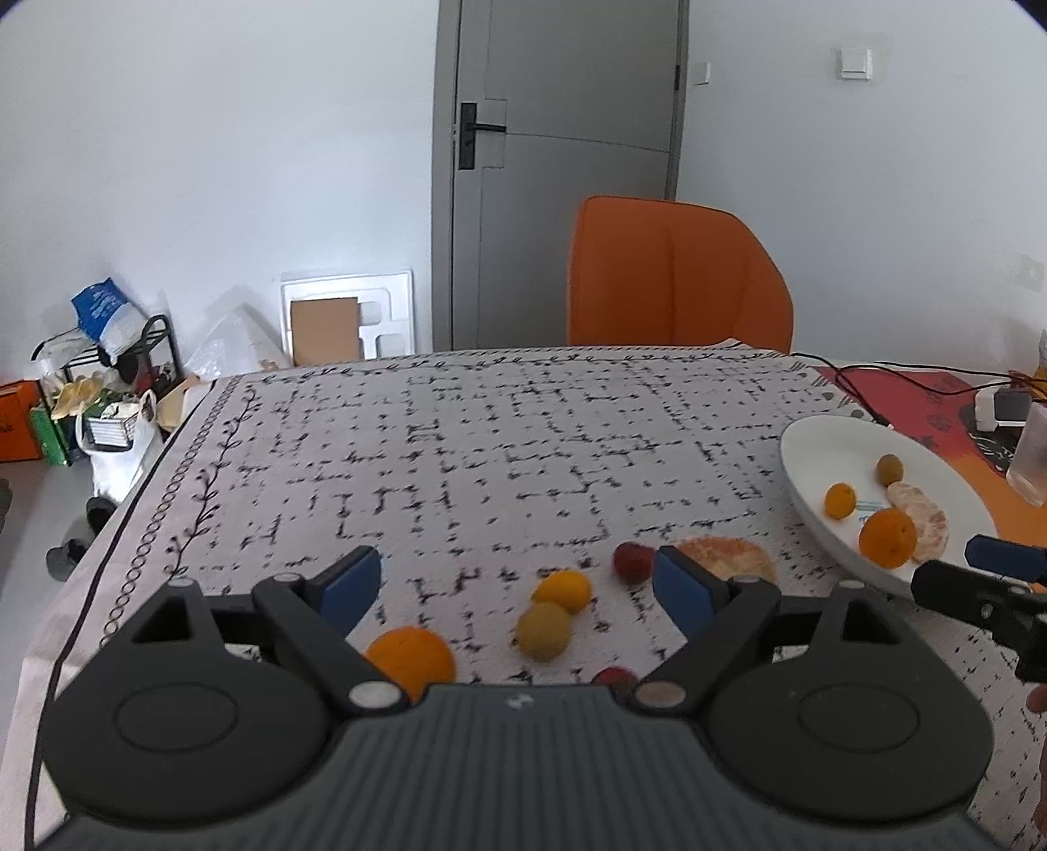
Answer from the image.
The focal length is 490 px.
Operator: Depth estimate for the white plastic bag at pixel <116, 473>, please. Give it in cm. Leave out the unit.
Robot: 119.8
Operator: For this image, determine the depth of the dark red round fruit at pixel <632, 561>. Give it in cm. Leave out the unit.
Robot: 25.2
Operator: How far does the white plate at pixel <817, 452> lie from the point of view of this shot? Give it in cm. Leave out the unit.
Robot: 34.1
